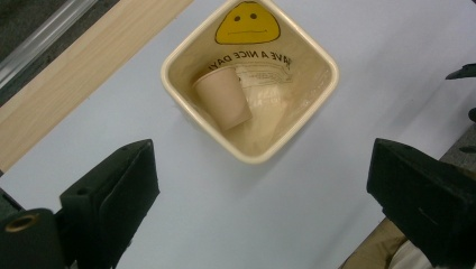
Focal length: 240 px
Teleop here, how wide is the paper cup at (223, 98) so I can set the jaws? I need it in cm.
5.9 cm.
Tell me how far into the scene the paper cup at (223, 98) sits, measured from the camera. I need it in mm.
344 mm.
